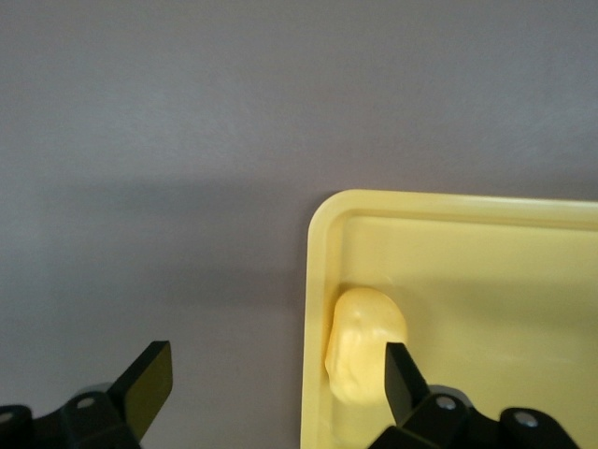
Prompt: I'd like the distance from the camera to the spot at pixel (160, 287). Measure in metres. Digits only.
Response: 0.359

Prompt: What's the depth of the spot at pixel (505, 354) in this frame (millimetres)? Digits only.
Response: 303

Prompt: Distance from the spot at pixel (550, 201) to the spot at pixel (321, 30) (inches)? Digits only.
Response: 8.4

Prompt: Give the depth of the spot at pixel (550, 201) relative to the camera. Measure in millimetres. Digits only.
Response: 258

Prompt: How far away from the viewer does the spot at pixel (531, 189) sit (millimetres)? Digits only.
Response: 276

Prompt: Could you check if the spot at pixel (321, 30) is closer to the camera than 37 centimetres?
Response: yes

